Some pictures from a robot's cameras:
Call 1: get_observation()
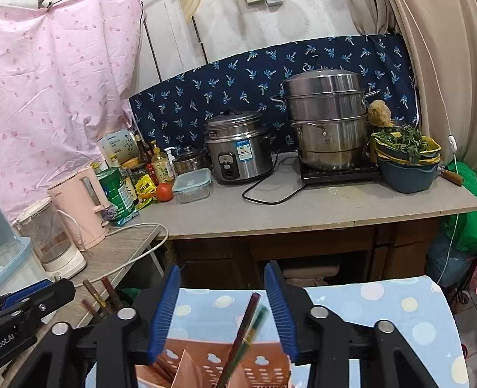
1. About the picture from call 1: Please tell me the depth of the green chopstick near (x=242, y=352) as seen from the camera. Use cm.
Approximately 19.8 cm.
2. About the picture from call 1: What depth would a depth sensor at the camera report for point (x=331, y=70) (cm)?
Approximately 62.4 cm.
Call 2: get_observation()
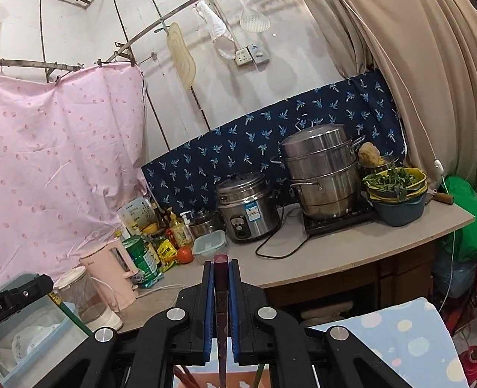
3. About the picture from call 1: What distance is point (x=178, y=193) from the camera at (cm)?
Approximately 84.6 cm.
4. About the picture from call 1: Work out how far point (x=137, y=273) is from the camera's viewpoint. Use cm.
Approximately 72.1 cm.
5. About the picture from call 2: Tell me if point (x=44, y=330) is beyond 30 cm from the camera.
Yes.
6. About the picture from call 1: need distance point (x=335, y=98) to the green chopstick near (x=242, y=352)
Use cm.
Approximately 68.4 cm.
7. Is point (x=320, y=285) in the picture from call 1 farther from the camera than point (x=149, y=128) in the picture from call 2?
No.
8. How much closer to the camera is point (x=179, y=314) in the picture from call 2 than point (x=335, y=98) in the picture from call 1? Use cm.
55.3 cm.
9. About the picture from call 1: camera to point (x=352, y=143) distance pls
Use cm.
Approximately 68.6 cm.
